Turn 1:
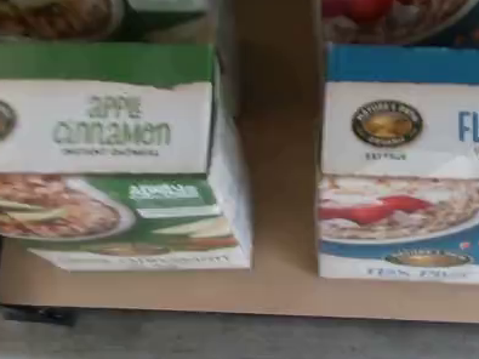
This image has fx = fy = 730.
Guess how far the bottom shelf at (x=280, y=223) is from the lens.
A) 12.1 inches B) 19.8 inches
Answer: B) 19.8 inches
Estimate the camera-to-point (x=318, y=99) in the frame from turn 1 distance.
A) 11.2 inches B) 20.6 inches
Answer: B) 20.6 inches
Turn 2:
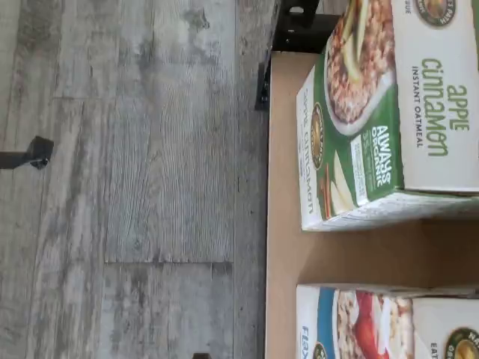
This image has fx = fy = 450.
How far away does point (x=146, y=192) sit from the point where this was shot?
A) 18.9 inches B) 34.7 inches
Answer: A) 18.9 inches
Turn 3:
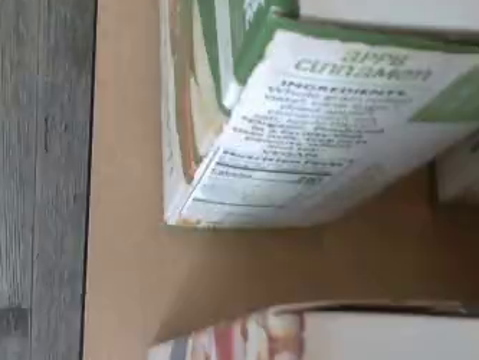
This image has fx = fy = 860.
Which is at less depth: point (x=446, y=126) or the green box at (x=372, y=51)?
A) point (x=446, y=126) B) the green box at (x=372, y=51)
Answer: B) the green box at (x=372, y=51)
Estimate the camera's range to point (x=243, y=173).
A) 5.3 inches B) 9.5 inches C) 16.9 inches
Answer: B) 9.5 inches
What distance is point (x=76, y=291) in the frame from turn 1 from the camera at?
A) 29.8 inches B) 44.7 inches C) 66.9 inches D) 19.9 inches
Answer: D) 19.9 inches
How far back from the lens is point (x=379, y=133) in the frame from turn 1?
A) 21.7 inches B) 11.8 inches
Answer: B) 11.8 inches
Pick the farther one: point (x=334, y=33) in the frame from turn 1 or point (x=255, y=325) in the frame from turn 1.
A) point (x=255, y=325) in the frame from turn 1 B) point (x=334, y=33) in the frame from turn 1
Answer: A) point (x=255, y=325) in the frame from turn 1
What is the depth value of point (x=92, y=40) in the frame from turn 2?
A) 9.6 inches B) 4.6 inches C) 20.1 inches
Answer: C) 20.1 inches
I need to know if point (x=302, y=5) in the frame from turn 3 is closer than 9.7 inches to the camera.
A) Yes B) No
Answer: A) Yes
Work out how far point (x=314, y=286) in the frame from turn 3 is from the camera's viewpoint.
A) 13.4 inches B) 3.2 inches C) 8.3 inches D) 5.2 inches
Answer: A) 13.4 inches
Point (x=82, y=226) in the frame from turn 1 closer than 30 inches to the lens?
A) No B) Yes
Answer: B) Yes
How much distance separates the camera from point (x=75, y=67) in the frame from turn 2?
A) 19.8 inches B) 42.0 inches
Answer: A) 19.8 inches
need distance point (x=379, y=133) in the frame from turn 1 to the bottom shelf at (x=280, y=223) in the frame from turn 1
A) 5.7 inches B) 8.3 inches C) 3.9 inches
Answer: B) 8.3 inches
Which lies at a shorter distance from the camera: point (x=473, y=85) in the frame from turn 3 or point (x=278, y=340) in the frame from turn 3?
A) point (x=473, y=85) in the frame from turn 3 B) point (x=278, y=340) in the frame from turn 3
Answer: B) point (x=278, y=340) in the frame from turn 3
